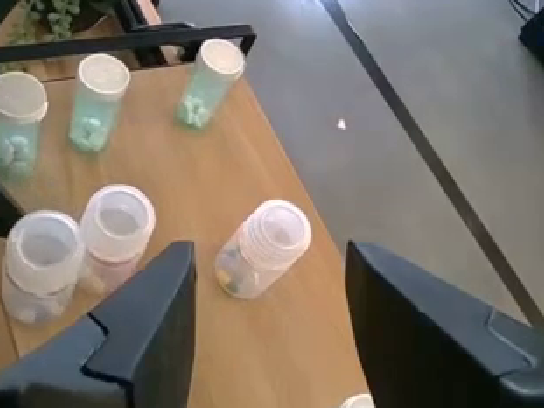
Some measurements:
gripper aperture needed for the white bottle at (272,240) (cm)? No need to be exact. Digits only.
3
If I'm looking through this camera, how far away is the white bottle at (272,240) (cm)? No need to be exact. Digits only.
28
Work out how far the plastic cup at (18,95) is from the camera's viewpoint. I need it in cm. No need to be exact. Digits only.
27
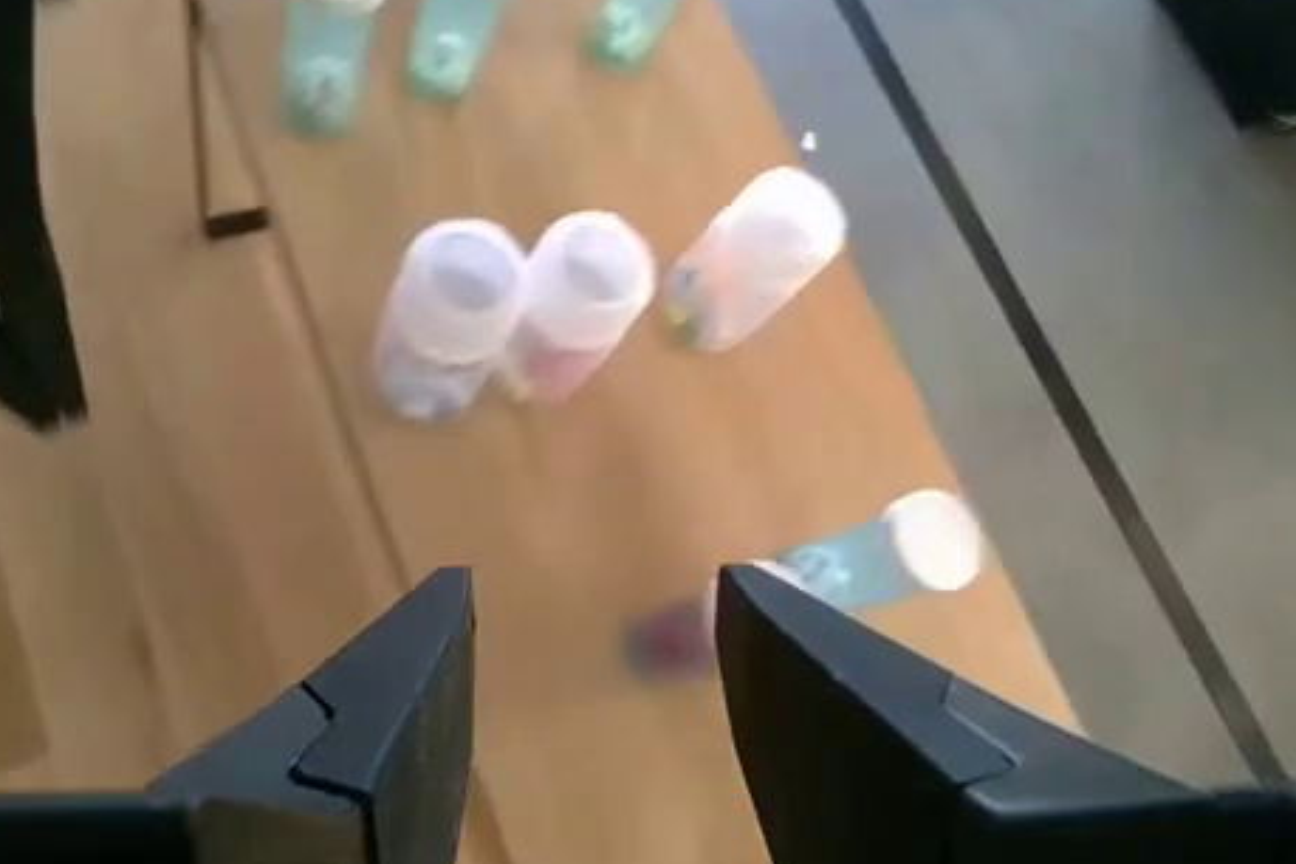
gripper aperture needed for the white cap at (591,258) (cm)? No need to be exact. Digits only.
3
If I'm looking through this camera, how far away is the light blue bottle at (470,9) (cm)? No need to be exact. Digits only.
27
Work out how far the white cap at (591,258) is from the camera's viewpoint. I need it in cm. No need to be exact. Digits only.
23
